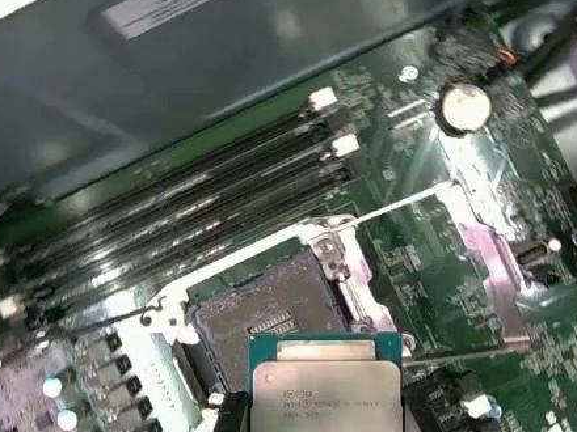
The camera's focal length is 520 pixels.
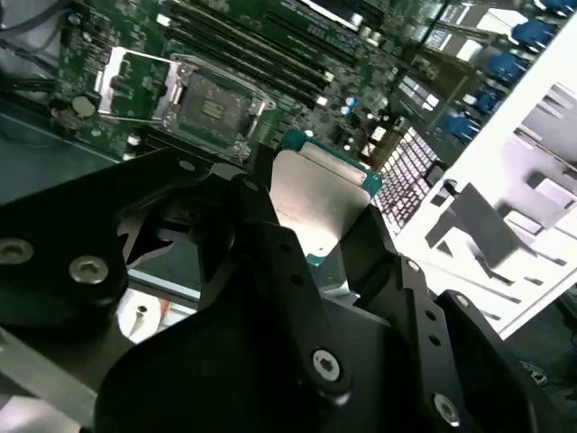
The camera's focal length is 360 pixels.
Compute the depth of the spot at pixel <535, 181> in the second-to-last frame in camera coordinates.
Approx. 220 millimeters.

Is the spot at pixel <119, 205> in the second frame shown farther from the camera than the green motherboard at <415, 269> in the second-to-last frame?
Nope.

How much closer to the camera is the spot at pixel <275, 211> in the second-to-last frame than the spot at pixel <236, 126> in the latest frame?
132 millimeters.

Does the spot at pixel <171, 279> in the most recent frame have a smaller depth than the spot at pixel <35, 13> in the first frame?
Nope.

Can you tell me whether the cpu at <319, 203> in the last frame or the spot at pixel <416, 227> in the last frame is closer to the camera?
The cpu at <319, 203> in the last frame.

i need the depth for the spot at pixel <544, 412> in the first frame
Approx. 219 millimeters.

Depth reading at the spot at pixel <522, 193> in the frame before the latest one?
Approx. 220 millimeters.

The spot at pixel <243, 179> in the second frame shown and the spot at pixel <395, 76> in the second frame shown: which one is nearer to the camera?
The spot at pixel <243, 179> in the second frame shown.

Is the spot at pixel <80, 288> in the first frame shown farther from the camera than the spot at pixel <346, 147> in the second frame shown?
Nope.

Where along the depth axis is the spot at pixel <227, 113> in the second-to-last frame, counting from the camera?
Approx. 218 millimeters.

